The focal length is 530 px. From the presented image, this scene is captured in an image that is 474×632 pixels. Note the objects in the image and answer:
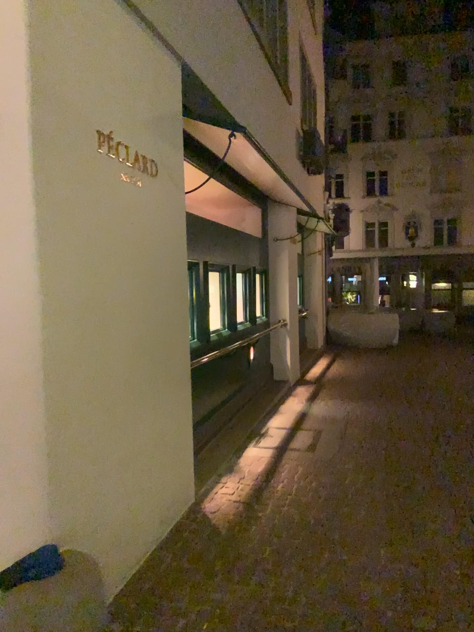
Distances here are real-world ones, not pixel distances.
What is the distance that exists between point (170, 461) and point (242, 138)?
2.50 meters

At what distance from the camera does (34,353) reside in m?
2.12

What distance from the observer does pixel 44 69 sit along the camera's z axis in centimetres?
208

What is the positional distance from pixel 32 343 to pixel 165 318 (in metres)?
1.29

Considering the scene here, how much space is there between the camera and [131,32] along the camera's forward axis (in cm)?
283

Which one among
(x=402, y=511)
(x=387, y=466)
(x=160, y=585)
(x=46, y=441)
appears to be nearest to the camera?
(x=46, y=441)

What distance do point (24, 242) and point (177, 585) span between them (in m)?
1.86

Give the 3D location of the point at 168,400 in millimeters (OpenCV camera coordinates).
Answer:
(-429, 573, 3336)

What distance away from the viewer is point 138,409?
2891 mm

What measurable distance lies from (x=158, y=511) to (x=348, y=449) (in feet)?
7.17

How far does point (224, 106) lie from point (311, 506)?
125 inches

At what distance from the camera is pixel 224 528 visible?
331 cm

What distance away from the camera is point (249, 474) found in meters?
4.20

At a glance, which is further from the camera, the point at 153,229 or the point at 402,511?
the point at 402,511

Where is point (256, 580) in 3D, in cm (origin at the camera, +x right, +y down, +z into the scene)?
(11, 142, 277)

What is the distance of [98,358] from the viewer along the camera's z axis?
98.3 inches

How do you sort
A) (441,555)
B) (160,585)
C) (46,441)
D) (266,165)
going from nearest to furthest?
(46,441) → (160,585) → (441,555) → (266,165)

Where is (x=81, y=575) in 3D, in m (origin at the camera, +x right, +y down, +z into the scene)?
(-0.58, 1.00, 1.99)

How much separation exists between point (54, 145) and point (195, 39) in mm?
2162

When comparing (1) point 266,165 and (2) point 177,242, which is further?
(1) point 266,165

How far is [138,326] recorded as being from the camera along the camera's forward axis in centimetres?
292

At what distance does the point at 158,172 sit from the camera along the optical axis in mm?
3236

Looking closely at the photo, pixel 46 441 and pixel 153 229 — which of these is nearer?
pixel 46 441
